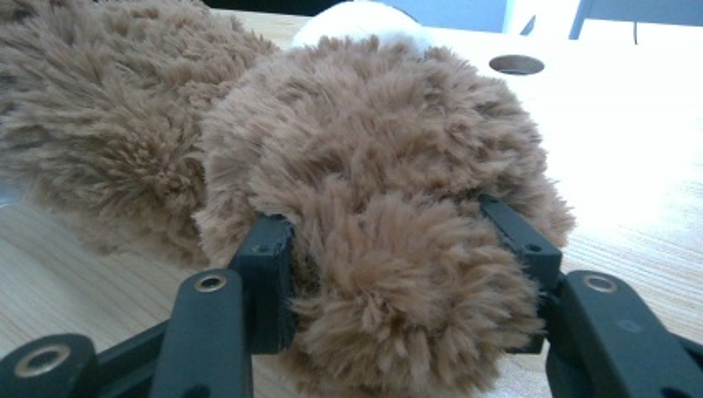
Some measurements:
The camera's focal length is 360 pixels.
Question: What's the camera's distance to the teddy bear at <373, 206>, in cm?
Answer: ~7.8 cm

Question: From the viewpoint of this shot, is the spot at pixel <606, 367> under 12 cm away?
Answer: yes

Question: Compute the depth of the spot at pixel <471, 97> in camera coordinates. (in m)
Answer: ~0.094 m

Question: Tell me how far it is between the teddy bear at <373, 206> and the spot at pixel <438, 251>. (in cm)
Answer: ~1.6 cm

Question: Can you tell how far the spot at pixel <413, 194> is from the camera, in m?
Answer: ~0.080 m

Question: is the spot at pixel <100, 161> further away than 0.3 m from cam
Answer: no

